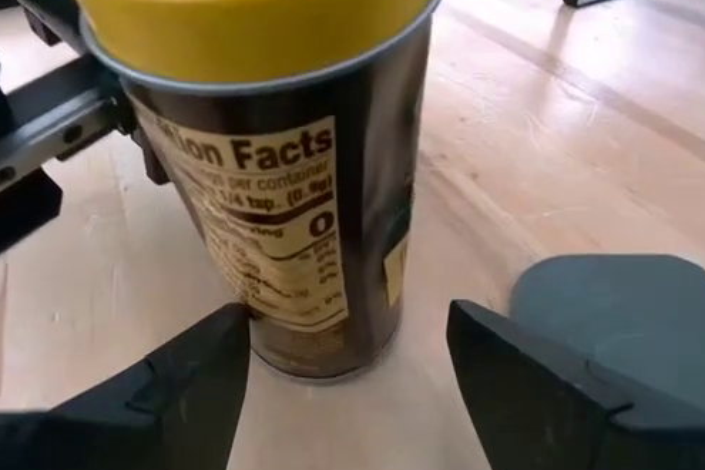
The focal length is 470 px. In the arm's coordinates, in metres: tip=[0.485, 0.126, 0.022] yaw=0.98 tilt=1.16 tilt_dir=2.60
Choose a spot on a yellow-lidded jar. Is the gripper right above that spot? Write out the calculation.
Yellow-lidded jar: at (272, 177)
Spot straight below the gripper: (357, 325)
Gap right in the picture ≈ -0.010 m
Gap up in the picture ≈ -0.008 m (measured parallel to the ground, though from here the point appears above the landing spot)
Picture right, in the arm's axes = (cos(yaw), sin(yaw)) = (cos(0.98), sin(0.98)) = (0.557, 0.830)
Picture up, in the arm's axes = (-sin(yaw), cos(yaw)) = (-0.830, 0.557)
Move = gap right × picture right + gap up × picture up = -0.010 × (0.557, 0.830) + (-0.008) × (-0.830, 0.557) = (0.001, -0.013) m
New position = tip + move = (0.485, 0.126) + (0.001, -0.013) = (0.486, 0.113) m
Length of the move = √(0.001² + (-0.013)²) = 0.013 m
Lined up (within 0.02 m)? 0.013 < 0.02, so yes
